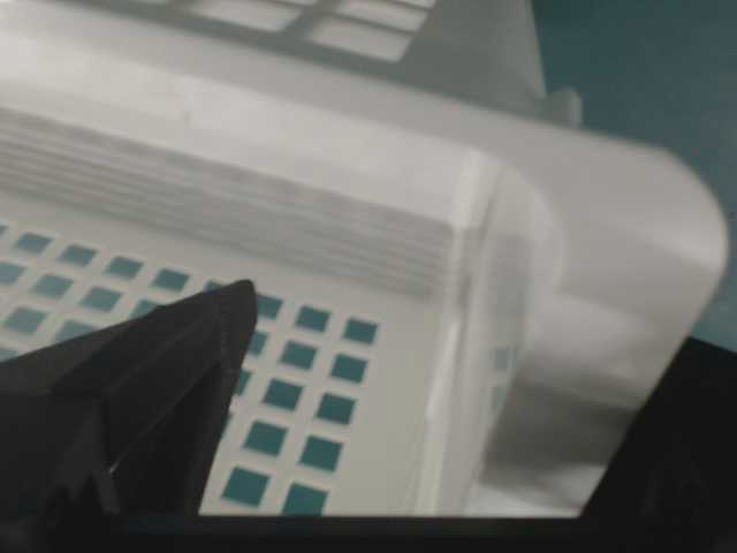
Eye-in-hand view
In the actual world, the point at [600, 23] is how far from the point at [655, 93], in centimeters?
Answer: About 2.4 centimeters apart.
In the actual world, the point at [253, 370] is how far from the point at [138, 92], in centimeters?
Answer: About 9.0 centimeters apart.
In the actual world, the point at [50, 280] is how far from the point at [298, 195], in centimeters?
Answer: About 8.3 centimeters apart.
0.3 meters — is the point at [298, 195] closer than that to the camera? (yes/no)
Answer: Yes
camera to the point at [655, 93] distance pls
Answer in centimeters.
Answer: About 19.6 centimeters from the camera.
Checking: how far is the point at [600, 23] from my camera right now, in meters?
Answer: 0.188 meters, roughly.
